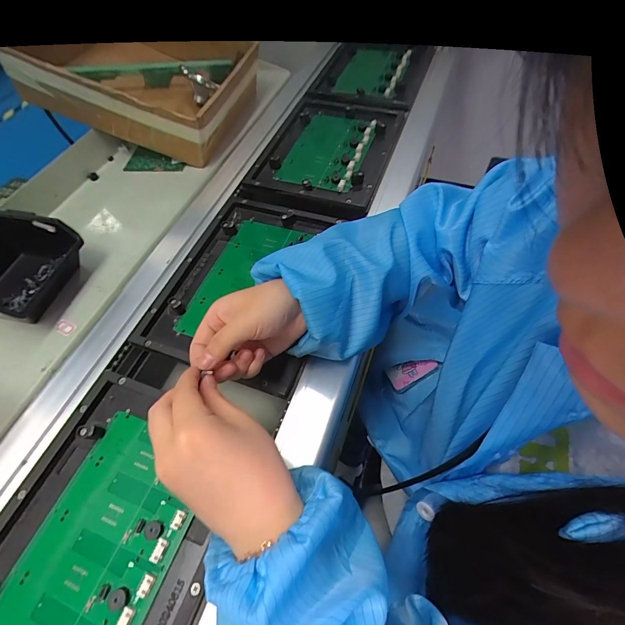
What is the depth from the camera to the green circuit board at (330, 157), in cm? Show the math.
Edges: (342, 116), (314, 188)
True size across the view ≈ 12.6 cm
Apparent size = √((342 − 314)² + (188 − 116)²) = 77 px
Focal length ≈ 340 px
Distance from the camera = focal length × true size / apparent size = 340 × 12.6 / 77 = 55.6 cm
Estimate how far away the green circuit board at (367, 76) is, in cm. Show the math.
Edges: (332, 91), (411, 49)
True size across the view ≈ 18.1 cm
Apparent size = √((411 − 332)² + (91 − 49)²) = 89 px
Distance from the camera = focal length × true size / apparent size = 340 × 18.1 / 89 = 69.1 cm
